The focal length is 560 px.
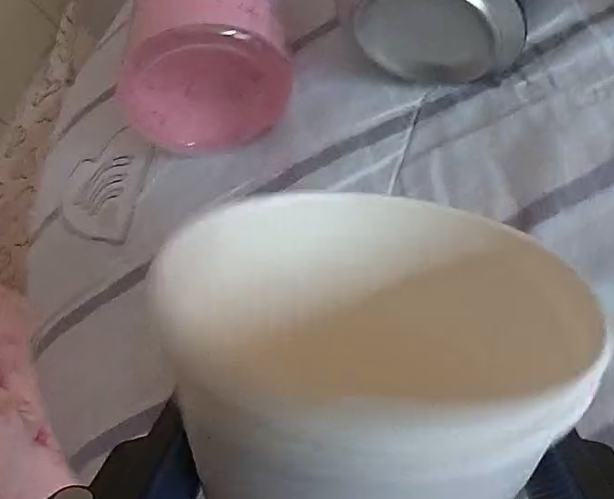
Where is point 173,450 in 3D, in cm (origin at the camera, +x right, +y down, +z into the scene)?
(-2.3, 3.4, 9.1)

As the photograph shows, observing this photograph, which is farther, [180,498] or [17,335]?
[17,335]

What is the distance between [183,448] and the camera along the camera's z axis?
0.094 m

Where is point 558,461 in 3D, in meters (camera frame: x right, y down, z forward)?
(0.041, 0.035, 0.082)

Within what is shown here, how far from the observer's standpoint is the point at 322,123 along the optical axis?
0.205 meters

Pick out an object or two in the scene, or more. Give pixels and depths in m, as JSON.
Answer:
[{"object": "white foam cup", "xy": [372, 418], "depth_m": 0.068}]

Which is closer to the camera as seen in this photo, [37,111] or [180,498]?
[180,498]

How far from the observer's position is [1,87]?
1.629 m

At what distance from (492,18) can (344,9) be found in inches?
1.92

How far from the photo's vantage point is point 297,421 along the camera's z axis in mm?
69

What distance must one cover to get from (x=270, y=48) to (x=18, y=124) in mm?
1341

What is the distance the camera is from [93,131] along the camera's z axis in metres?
0.276

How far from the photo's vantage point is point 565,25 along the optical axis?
176 mm

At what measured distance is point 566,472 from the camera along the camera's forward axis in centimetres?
7.9

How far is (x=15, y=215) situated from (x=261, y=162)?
1.097 meters

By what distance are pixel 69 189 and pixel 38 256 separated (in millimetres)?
36

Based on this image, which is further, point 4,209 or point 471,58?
point 4,209

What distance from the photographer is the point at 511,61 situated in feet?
0.560
